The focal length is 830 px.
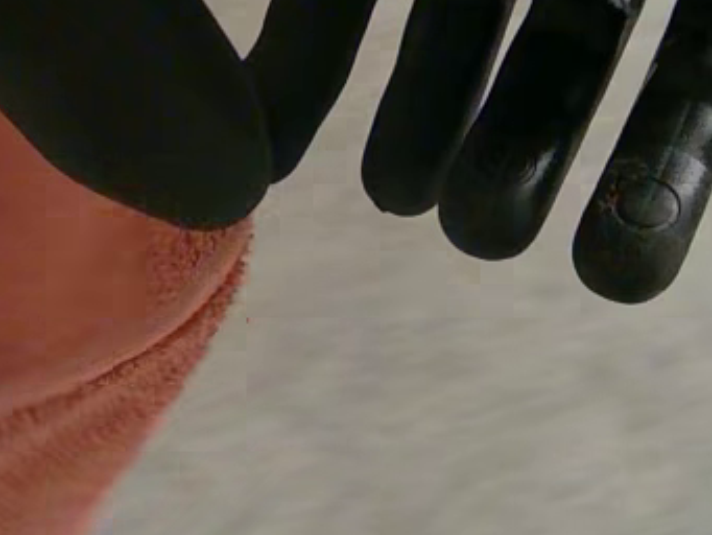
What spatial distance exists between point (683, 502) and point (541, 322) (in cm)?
16.9

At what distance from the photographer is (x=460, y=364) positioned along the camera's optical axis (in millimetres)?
609

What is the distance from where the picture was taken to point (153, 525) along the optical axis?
58.0cm

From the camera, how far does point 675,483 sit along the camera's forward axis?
60.1 cm

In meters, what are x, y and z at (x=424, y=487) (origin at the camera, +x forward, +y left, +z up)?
(0.596, -0.050, -0.160)

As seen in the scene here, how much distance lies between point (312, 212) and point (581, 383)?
0.238m

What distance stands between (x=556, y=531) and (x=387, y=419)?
0.149 meters

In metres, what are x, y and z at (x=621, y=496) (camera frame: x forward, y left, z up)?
(0.600, -0.196, -0.169)

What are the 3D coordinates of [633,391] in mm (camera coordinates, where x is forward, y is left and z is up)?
(608, -208, -93)

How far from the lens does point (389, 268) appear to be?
0.613 m

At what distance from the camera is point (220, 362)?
596mm

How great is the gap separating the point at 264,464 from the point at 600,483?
0.247 meters

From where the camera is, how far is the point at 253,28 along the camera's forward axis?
0.627 meters

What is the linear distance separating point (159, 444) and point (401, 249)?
0.737 feet

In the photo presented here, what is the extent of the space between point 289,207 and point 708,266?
319mm

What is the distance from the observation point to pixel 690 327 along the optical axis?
0.612 metres

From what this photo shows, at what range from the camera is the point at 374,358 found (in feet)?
1.984

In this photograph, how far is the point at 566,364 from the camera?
61.4cm
